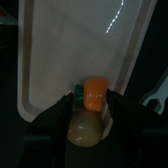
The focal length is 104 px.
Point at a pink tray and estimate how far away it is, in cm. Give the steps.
Location: (72, 46)
Opposite edges: (18, 61), (136, 61)
Span in the image = 136 - 18 = 118 px
Actual span ≈ 16.1 cm
Depth = focal length × actual span / span in the image = 104 × 16.1 / 118 = 14.2 cm
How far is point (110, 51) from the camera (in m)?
0.147
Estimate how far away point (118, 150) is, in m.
0.205
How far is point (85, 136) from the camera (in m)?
0.137
